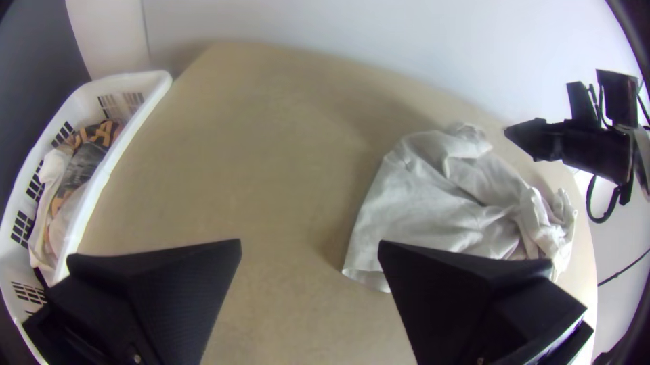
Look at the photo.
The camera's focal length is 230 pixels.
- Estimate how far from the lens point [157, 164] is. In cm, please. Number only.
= 25.3
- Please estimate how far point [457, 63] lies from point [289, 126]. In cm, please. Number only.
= 47.8
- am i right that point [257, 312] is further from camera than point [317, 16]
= nope
